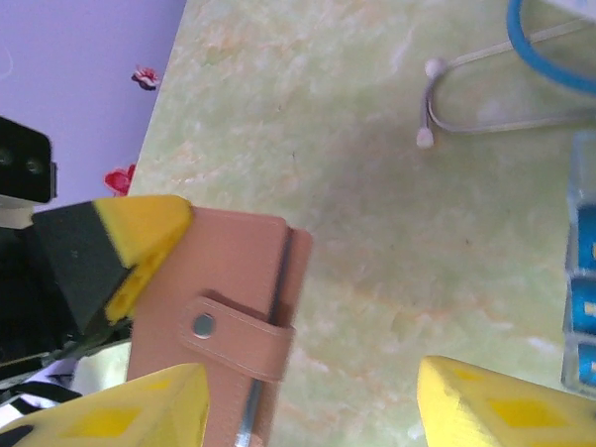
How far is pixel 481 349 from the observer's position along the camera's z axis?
22.8 centimetres

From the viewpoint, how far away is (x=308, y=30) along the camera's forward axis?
0.40 metres

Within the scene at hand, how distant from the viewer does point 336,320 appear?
0.30 metres

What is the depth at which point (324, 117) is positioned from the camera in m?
0.35

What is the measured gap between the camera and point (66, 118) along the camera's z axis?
56.6 cm

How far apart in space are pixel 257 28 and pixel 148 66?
0.28 metres

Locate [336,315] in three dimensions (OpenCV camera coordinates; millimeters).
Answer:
(30, 71, 298)

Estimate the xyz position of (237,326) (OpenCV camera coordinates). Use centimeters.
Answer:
(-2.5, 4.3, 15.9)

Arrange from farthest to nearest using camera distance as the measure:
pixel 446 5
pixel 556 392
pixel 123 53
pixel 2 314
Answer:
pixel 123 53 > pixel 446 5 > pixel 2 314 > pixel 556 392

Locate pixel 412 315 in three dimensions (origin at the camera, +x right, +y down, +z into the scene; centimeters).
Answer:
(7.8, 6.3, 26.0)

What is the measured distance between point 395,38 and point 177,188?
30.4 centimetres

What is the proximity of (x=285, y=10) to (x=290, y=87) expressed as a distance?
10.4 cm

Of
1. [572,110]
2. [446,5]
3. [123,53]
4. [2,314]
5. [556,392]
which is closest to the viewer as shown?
[556,392]

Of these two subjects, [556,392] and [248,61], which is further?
[248,61]

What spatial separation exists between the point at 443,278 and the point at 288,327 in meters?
0.14

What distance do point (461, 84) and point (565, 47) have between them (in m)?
0.06

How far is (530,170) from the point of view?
0.766ft

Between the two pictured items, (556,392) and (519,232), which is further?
(519,232)

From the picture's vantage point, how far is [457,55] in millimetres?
282

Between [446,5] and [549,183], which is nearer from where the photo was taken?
[549,183]

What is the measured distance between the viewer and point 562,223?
8.52 inches

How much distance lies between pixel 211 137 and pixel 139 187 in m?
0.16

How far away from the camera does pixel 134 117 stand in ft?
2.08
